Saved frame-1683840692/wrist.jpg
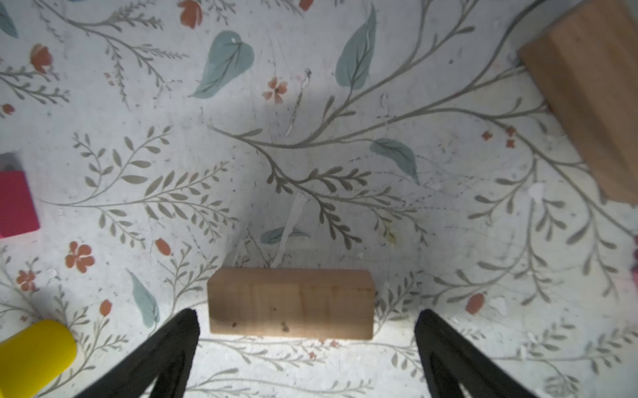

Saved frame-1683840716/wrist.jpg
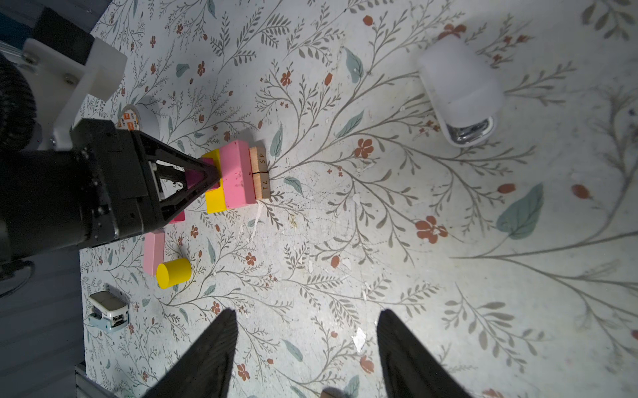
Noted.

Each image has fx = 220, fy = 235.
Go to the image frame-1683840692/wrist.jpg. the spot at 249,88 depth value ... 10.3 centimeters.
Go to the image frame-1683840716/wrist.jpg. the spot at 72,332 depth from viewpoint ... 55.8 centimeters.
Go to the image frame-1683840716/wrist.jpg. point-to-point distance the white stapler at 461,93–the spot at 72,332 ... 88.5 centimeters.
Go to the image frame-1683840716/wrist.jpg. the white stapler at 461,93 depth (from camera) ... 11.0 centimeters.
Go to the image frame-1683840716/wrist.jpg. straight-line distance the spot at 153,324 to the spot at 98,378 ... 29.1 centimeters.
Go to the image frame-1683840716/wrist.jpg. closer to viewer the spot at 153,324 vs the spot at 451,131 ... The spot at 451,131.
